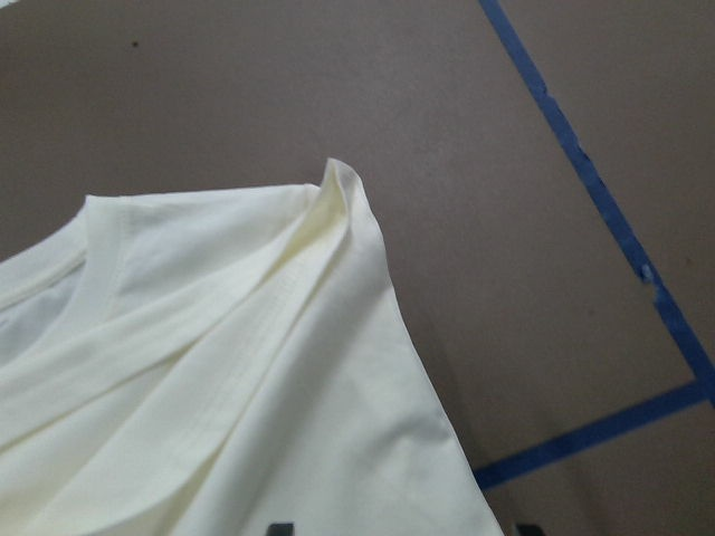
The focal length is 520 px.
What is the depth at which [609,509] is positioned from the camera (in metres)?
0.232

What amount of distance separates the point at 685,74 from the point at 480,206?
0.138 m

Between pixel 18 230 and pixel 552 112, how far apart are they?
12.59 inches

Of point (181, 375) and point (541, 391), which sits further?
point (181, 375)

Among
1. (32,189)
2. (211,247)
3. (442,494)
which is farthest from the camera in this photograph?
(32,189)

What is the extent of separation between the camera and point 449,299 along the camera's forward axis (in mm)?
267

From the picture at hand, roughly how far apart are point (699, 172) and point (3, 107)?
1.377ft

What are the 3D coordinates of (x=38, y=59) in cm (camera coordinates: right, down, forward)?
(-21.4, -13.8, 34.4)

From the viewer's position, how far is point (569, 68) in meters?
0.296

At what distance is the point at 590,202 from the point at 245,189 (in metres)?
0.190

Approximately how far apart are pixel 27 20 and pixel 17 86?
54 millimetres

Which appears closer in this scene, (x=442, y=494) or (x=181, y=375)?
(x=442, y=494)

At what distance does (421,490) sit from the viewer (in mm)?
241

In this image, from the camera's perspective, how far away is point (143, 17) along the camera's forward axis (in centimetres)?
34.3

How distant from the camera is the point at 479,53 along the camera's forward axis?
12.03 inches

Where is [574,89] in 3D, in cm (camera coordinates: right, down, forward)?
(12.2, -10.0, 29.1)

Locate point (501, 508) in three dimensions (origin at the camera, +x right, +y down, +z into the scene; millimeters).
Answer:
(65, 112, 237)

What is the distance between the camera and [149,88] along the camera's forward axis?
12.86 inches

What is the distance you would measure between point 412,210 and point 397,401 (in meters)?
0.102

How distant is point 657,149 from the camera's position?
0.906ft

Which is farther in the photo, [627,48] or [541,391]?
[627,48]

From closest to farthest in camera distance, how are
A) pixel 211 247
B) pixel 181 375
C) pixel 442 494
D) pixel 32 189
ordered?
pixel 442 494
pixel 181 375
pixel 211 247
pixel 32 189

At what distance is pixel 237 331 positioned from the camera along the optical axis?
27.2 cm
